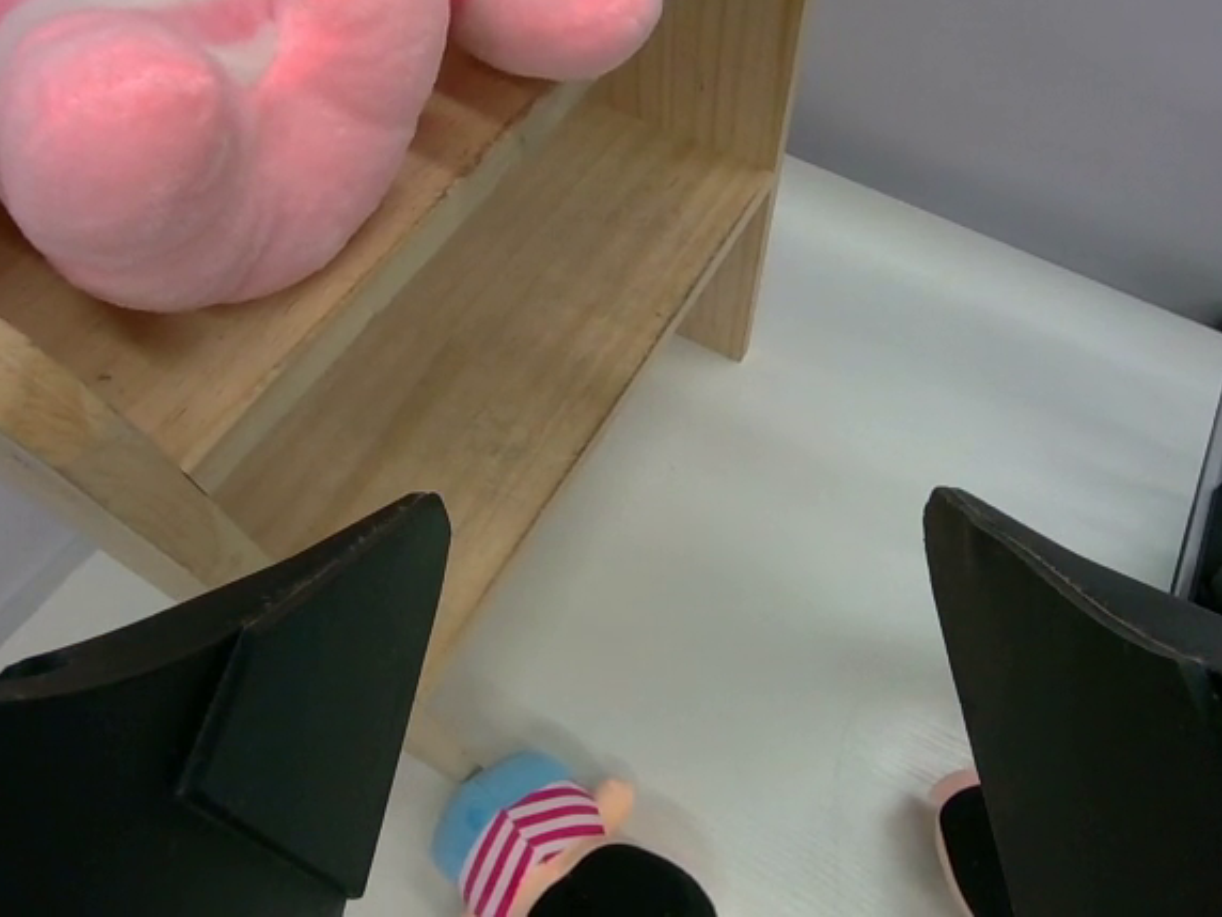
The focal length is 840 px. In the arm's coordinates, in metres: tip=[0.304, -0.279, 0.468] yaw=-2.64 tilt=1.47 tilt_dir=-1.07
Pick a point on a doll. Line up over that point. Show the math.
Doll: at (204, 110)
Where the gripper would land: (679, 843)
Offset right in the image ≈ -0.079 m
Offset up in the image ≈ 0.047 m
Image right, in the arm's axes = (cos(yaw), sin(yaw)) = (cos(-2.64), sin(-2.64)) = (-0.877, -0.481)
Image up, in the arm's axes = (-sin(yaw), cos(yaw)) = (0.481, -0.877)
Move = offset right · image right + offset up · image up = -0.079 · (-0.877, -0.481) + 0.047 · (0.481, -0.877) = (0.092, -0.003) m
New position = tip + move = (0.304, -0.279) + (0.092, -0.003) = (0.396, -0.282) m
Distance to move = √(0.092² + (-0.003)²) = 0.092 m
Lined up to begin with (within 0.02 m)? 0.092 ≥ 0.02, so no
